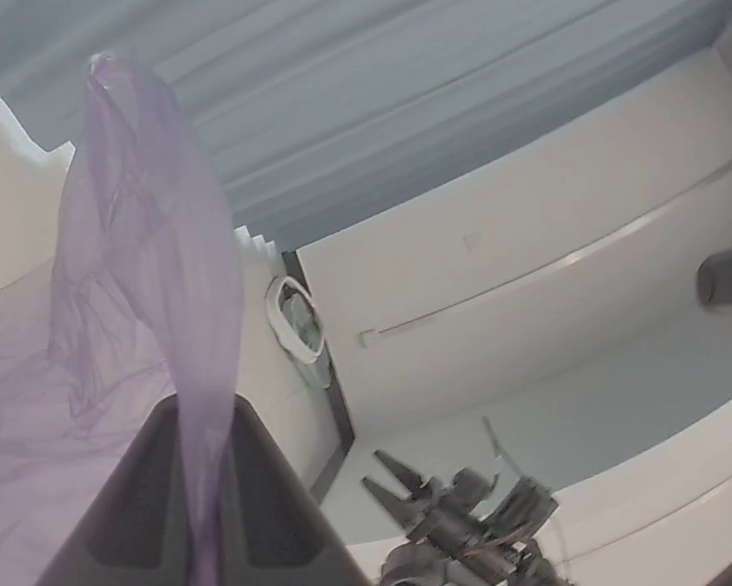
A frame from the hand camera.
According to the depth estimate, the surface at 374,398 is 2.21 m from the camera.
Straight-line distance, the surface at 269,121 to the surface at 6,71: 0.66 m.
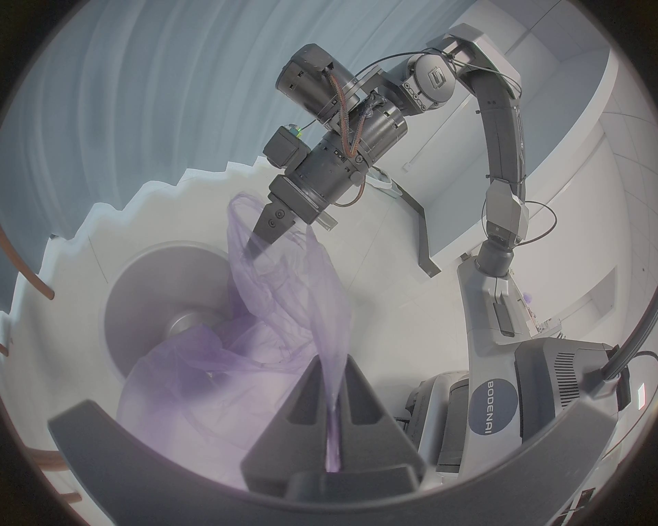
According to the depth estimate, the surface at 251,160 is 0.73 m from the camera.
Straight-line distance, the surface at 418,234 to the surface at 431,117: 1.20 m.
